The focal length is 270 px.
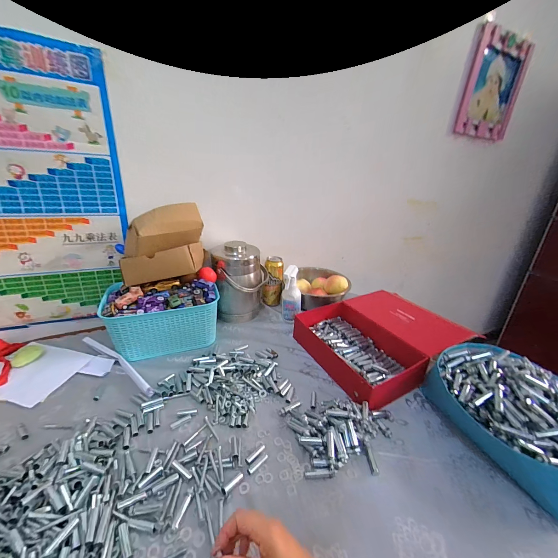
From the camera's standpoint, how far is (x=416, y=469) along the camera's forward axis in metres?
0.464

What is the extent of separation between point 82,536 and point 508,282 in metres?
2.277

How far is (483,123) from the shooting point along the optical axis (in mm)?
1151

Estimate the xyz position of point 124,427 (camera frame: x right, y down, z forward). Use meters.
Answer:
(-0.290, 0.279, 0.503)

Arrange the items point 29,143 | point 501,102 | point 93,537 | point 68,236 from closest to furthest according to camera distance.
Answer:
point 93,537, point 29,143, point 68,236, point 501,102

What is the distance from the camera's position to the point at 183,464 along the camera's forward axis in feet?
1.458

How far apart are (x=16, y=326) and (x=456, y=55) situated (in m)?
1.700

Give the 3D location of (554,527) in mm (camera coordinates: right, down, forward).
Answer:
(403, 364, 392)

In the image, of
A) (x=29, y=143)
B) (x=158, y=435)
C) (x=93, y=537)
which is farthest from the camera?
(x=29, y=143)

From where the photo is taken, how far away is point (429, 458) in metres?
0.482

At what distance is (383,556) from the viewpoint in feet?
1.171

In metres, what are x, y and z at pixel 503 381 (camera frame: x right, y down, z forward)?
(0.415, 0.190, 0.495)

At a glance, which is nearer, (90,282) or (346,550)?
(346,550)

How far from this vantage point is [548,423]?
42.5 cm

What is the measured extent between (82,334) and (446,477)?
2.907 feet

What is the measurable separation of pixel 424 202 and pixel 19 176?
1.477m

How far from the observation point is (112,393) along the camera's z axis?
0.582 metres

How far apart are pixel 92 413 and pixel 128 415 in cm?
7.7

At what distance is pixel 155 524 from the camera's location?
1.227ft

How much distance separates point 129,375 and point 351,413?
0.499m

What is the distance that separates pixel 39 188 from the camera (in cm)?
63.2

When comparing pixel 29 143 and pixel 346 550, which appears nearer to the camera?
pixel 346 550

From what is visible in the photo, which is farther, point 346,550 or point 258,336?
point 258,336
